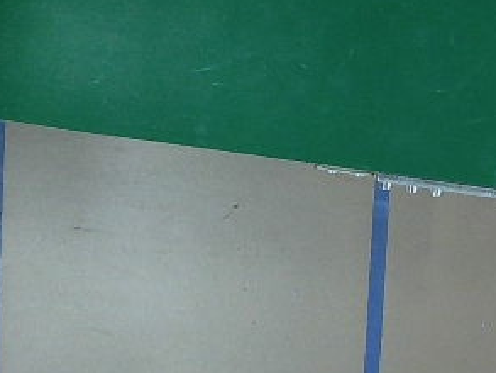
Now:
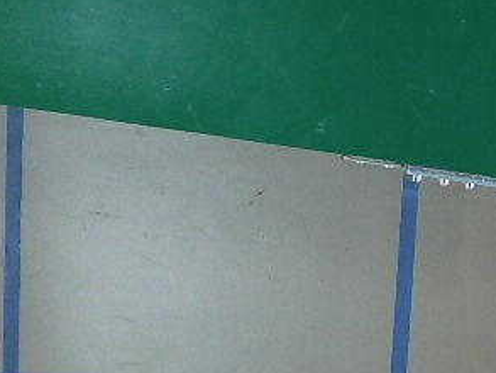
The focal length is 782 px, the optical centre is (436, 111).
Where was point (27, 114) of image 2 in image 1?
[9, 129]
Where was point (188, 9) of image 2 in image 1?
[168, 27]
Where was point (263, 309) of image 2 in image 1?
[238, 320]
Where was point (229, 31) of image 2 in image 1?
[207, 47]
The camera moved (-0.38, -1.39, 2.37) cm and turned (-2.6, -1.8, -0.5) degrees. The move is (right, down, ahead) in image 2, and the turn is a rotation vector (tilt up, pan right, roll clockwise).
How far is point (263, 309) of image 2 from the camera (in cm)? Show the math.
Match in image 1: (238, 320)
Lens distortion: small
Corrected for the turn = (238, 320) rotated by (2.6, 1.8, 0.5) degrees = (264, 279)
Disparity in y = 279 - 309 = -30 px
Pixels from centre = 279 - 111 = 168 px
Depth = (focal length × move down - pixels from centre × move ahead) / disparity = (782 × (-1.39) - 168 × 2.37) / (-30) = (-1086.98 - 398.16) / (-30) = -1485.14 / (-30) = 49.5 cm
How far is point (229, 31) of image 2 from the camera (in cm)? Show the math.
Match in image 1: (207, 47)
Lens distortion: small
Corrected for the turn = (207, 47) rotated by (2.6, 1.8, 0.5) degrees = (233, 10)
Disparity in y = 10 - 31 = -21 px
Pixels from centre = 10 - 111 = -101 px
Depth = (focal length × move down - pixels from centre × move ahead) / disparity = (782 × (-1.39) - (-101) × 2.37) / (-21) = (-1086.98 - (-239.37)) / (-21) = -847.61 / (-21) = 40.4 cm
